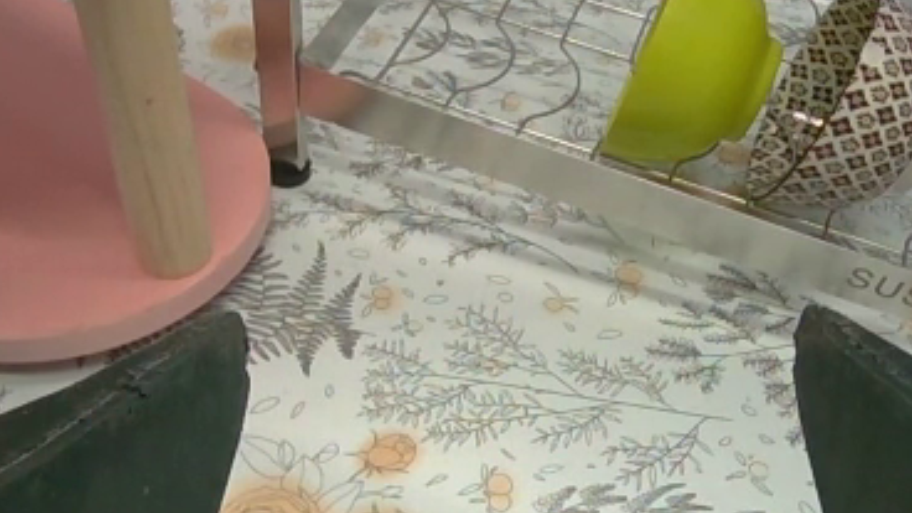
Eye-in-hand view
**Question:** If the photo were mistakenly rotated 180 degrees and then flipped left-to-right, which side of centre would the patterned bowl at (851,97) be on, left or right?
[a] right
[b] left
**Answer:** a

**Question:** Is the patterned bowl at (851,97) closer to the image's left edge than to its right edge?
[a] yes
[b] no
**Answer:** b

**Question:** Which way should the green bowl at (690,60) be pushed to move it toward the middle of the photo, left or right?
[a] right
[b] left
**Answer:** b

